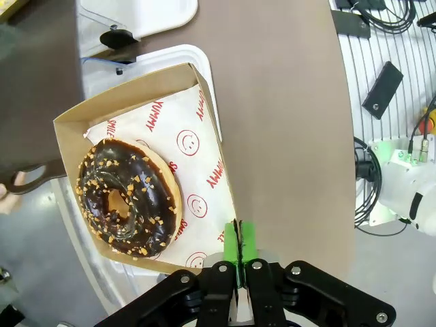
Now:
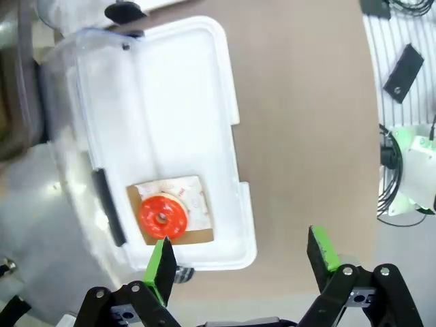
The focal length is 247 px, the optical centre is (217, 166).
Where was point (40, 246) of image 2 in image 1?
[34, 255]
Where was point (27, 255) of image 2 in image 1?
[21, 264]
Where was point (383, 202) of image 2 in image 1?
[363, 213]
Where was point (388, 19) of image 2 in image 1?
[368, 38]
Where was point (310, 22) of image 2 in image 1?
[288, 48]
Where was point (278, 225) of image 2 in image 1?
[259, 235]
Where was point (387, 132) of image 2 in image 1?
[366, 147]
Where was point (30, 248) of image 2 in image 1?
[24, 258]
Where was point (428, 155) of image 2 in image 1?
[406, 168]
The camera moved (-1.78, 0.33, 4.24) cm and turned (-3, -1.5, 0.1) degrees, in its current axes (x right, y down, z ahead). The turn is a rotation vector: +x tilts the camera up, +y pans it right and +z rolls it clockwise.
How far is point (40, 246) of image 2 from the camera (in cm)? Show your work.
In image 1: (34, 255)
Lens distortion: too large to triangulate
Estimated depth ≈ 191.9 cm
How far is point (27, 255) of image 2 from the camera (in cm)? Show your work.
In image 1: (21, 264)
Lens distortion: too large to triangulate
Estimated depth ≈ 203.9 cm
